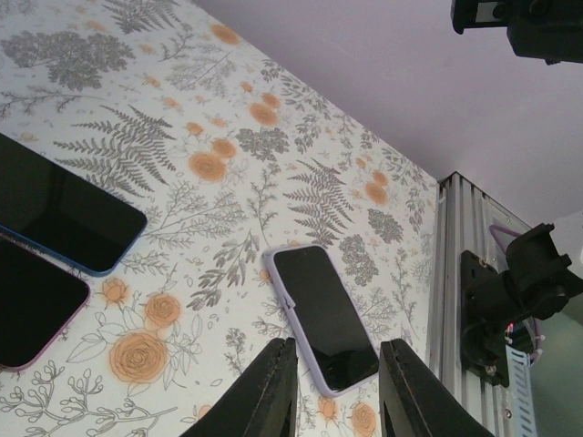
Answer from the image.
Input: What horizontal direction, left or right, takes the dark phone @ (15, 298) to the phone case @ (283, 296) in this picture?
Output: right
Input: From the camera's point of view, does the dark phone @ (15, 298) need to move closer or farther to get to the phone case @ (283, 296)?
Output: farther
